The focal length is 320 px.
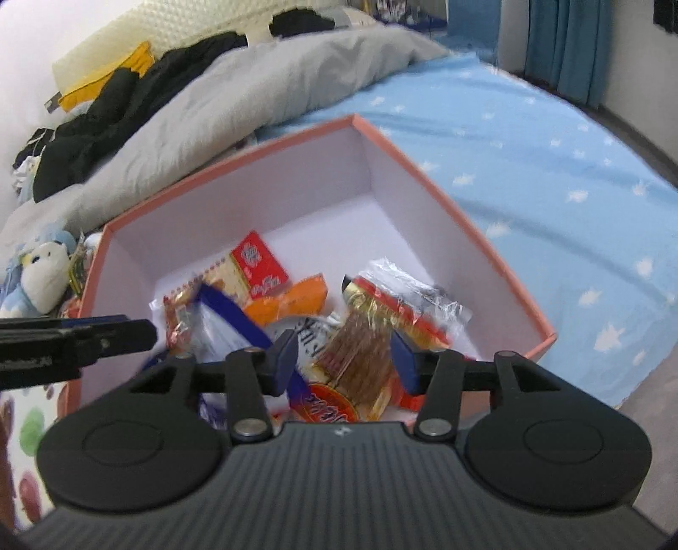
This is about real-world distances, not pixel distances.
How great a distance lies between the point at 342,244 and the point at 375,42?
0.514 metres

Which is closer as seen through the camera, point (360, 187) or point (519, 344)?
point (519, 344)

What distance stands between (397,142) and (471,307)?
1.062 ft

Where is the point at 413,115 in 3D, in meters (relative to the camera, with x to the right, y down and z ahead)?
(0.124, -0.264, 0.513)

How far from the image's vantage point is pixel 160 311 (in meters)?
0.352

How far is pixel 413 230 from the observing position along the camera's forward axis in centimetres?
30.7

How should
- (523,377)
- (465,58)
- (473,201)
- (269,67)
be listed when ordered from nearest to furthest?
(523,377), (473,201), (269,67), (465,58)

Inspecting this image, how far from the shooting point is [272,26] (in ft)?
3.633

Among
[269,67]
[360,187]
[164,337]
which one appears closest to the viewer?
[164,337]

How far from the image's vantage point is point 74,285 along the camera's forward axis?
13.63 inches

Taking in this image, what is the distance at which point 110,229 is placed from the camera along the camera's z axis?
0.309 m

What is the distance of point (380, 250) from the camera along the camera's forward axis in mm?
348

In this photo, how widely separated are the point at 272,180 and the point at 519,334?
300 millimetres

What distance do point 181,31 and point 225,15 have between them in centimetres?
25.5

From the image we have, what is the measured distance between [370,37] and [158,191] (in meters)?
0.551

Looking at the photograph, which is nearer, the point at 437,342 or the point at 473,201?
the point at 437,342

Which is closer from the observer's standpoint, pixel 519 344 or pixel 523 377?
pixel 523 377

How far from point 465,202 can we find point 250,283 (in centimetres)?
27.0

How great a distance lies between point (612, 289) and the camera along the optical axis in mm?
244

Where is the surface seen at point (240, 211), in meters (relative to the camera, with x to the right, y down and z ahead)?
(-0.126, -0.062, 0.367)

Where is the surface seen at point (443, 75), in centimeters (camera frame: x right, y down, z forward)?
(23.1, -44.0, 61.9)

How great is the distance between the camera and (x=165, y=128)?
0.541 m

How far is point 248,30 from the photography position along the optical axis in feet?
4.386
